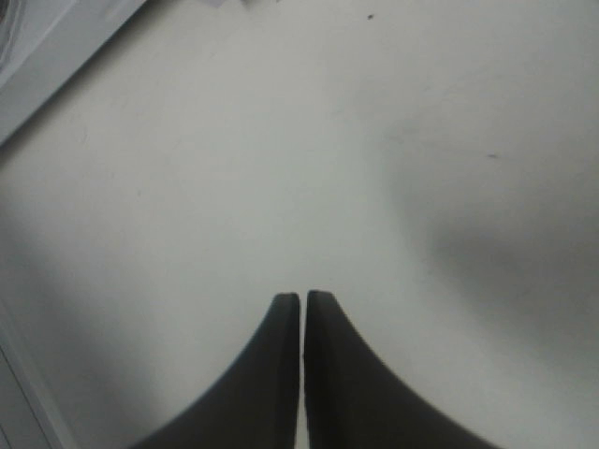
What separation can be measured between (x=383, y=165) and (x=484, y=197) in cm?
4.1

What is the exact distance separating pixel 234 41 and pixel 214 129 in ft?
0.147

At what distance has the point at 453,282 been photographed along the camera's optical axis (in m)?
0.169

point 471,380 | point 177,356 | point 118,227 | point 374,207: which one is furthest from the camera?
point 118,227

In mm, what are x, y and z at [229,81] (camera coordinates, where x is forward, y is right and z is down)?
(237, -35, -63)

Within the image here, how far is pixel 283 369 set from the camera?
0.082 m

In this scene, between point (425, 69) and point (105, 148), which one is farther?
point (105, 148)

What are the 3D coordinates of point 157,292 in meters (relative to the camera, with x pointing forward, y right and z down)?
(0.264, -0.080, 0.049)

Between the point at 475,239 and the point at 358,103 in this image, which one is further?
the point at 358,103

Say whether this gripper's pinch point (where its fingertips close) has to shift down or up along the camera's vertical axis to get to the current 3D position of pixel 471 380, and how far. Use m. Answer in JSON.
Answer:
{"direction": "down", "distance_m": 0.030}

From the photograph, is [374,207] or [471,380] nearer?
[471,380]

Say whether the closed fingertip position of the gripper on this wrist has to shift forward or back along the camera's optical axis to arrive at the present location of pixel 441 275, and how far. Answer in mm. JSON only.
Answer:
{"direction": "forward", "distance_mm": 51}

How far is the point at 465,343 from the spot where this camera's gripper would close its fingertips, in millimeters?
76

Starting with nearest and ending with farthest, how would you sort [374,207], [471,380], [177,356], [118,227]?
[471,380]
[374,207]
[177,356]
[118,227]

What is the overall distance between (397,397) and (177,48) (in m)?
0.234

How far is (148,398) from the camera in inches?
10.49

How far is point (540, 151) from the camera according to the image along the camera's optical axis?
0.508ft

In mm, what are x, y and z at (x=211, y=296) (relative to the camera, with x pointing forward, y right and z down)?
(239, -45, 47)

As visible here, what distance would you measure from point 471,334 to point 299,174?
0.315ft

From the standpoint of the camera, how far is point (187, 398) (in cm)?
24.7

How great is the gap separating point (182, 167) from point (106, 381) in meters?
0.144

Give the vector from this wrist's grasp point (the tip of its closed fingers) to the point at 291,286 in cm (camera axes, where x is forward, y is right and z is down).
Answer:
(9.0, -0.4, 0.5)

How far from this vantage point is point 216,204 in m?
0.239

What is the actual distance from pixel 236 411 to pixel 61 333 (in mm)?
296

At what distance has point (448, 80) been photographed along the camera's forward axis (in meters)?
0.173

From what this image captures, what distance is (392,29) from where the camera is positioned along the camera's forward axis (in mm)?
187

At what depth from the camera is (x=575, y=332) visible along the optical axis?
5.80 inches
